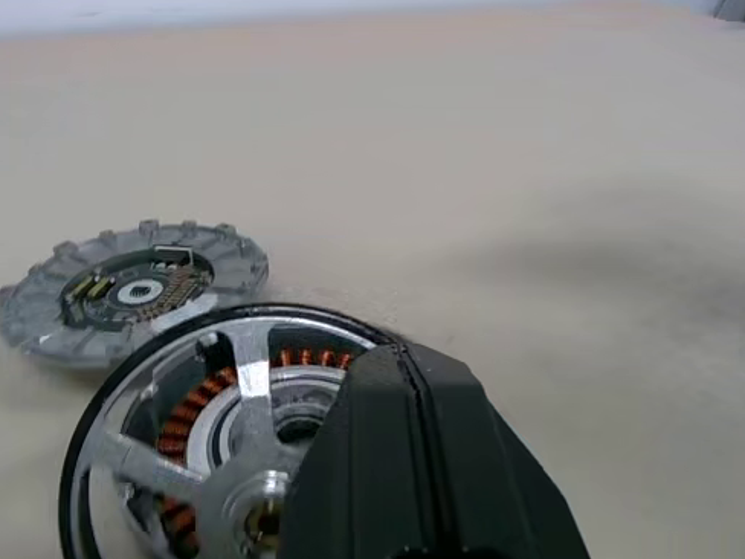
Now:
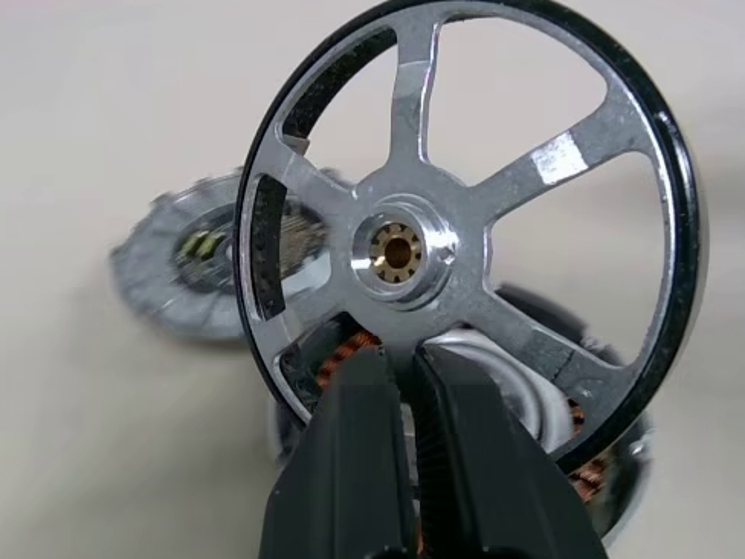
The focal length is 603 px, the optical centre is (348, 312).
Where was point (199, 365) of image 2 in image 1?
[76, 403]
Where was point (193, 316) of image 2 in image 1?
[64, 347]
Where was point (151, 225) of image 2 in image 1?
[48, 268]
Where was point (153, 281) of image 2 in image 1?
[35, 318]
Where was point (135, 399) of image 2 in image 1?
[4, 434]
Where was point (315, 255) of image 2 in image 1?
[197, 298]
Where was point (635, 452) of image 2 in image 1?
hidden
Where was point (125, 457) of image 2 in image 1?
out of view
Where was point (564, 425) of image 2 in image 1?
hidden
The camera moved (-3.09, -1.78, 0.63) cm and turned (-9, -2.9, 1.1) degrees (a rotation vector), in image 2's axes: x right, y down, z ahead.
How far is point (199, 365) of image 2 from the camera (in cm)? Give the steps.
Match in image 1: (76, 403)
Lens distortion: small
Without the rotation = (76, 403) rotated by (9, 2.9, -1.1) degrees = (116, 311)
Parallax in x = 116 - 199 = -83 px
Pixels from centre = 116 - 348 = -232 px
Depth = (focal length * move right - pixels from centre * move ahead) / parallax = (603 * (-3.09) - (-232) * 0.63) / (-83) = (-1863.27 - (-146.16)) / (-83) = -1717.11 / (-83) = 20.7 cm
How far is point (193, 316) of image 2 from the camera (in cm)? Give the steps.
Match in image 1: (64, 347)
Lens distortion: small
Without the rotation = (64, 347) rotated by (9, 2.9, -1.1) degrees = (100, 257)
Parallax in x = 100 - 193 = -93 px
Pixels from centre = 100 - 348 = -248 px
Depth = (focal length * move right - pixels from centre * move ahead) / parallax = (603 * (-3.09) - (-248) * 0.63) / (-93) = (-1863.27 - (-156.24)) / (-93) = -1707.03 / (-93) = 18.4 cm
